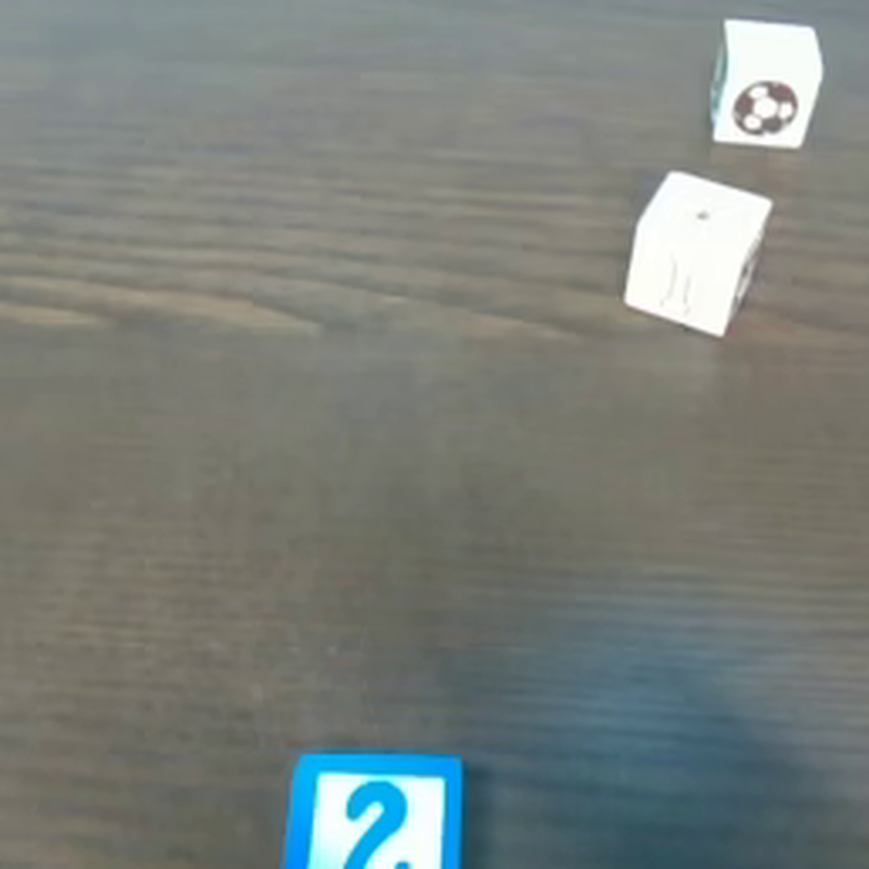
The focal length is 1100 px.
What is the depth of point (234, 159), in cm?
36.1
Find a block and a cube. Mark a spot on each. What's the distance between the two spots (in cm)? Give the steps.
Block: pixel (375, 799), depth ≈ 19.0 cm
Cube: pixel (762, 92), depth ≈ 35.9 cm
Gap in the image plane ≈ 21.7 cm
Depth gap = 35.9 - 19.0 = 16.9 cm
Total distance = sqrt(gap in the image plane^2 + depth gap^2) = sqrt(21.7^2 + 16.9^2) = 27.5 cm
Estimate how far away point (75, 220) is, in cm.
33.8
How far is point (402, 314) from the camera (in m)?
0.316
